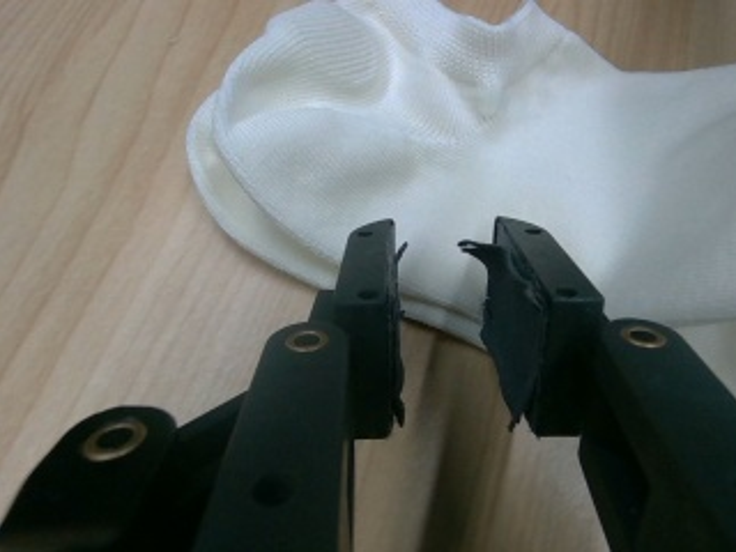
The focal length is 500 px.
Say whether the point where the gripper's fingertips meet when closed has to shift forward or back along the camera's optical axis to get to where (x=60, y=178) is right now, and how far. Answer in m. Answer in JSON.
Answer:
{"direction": "forward", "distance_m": 0.032}

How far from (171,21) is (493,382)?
0.496ft

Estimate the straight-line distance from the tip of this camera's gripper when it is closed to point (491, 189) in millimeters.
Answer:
21

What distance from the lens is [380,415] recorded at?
0.251 ft

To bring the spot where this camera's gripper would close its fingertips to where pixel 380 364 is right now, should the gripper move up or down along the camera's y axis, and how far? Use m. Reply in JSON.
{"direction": "down", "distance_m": 0.017}

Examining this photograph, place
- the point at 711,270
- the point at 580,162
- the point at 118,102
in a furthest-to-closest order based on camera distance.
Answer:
the point at 118,102
the point at 580,162
the point at 711,270

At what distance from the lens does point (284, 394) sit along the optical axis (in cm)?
6.1

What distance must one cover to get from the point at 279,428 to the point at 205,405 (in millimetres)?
57

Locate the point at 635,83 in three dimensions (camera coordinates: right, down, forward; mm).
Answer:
(72, -52, 127)

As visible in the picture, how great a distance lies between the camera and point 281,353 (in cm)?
6.7

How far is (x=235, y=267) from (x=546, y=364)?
0.078m

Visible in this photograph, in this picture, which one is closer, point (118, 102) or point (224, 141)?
point (224, 141)

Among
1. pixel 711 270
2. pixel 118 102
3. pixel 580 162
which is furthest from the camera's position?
pixel 118 102

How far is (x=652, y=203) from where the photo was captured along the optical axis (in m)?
0.105

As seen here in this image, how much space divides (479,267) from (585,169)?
38 mm

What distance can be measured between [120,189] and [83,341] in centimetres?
4.2

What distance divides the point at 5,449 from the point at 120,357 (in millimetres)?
26

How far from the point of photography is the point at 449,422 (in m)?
0.101

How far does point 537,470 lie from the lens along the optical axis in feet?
0.311

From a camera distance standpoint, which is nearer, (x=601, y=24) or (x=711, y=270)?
(x=711, y=270)

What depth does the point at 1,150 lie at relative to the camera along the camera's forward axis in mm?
145

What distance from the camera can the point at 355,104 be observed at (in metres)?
0.118

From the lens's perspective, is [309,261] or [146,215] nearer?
[309,261]

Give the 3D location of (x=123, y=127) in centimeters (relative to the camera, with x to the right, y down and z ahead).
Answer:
(-6.8, -4.2, 14.5)

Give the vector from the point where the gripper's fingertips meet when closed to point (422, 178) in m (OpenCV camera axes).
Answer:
(-0.002, -0.018, 0.007)

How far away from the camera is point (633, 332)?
0.219ft

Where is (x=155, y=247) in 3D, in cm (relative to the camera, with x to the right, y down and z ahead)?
(-5.1, -0.7, 12.6)
